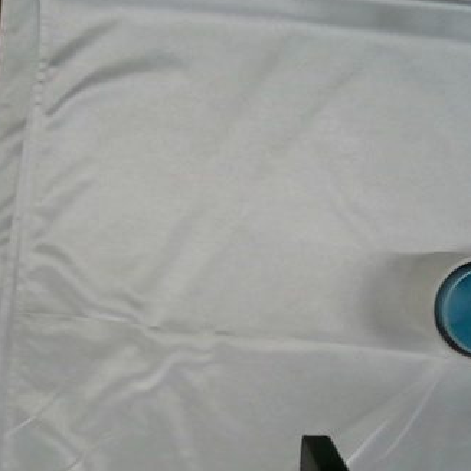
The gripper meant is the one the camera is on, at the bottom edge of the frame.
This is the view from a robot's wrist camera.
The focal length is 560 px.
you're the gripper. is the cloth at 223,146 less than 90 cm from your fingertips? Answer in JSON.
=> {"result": true}
